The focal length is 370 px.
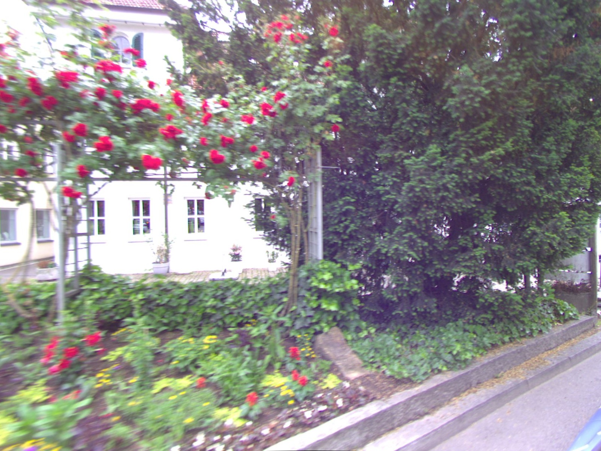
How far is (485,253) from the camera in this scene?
3.90 m

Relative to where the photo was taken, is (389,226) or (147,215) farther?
(147,215)

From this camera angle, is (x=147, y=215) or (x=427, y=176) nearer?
(x=427, y=176)

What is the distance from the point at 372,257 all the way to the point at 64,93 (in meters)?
3.22

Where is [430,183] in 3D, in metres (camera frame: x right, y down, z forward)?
(1.15, -0.35, 3.24)

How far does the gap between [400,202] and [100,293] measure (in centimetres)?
807

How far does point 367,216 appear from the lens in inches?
158

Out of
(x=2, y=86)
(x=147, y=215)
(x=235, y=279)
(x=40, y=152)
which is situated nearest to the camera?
(x=2, y=86)

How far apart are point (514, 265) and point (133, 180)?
3.72 meters

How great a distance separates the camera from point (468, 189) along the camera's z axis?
11.1ft

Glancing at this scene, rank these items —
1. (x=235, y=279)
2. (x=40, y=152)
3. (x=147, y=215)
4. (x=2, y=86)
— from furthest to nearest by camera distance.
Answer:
(x=147, y=215)
(x=235, y=279)
(x=40, y=152)
(x=2, y=86)

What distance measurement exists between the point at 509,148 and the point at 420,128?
0.90 metres

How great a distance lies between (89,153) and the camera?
322cm

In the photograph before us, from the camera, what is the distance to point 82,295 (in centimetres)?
877

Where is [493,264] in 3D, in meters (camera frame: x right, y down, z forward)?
(2.00, 0.39, 3.80)

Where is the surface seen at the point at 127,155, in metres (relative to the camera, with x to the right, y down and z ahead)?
(-1.44, -0.56, 3.18)

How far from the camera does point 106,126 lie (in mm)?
3273

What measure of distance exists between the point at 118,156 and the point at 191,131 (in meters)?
0.66

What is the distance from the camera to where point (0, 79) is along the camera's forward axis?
10.3 ft

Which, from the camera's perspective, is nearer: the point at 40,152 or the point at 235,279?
the point at 40,152

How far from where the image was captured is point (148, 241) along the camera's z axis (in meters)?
11.7

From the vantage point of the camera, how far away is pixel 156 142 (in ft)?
10.7

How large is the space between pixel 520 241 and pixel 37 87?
4.64 meters
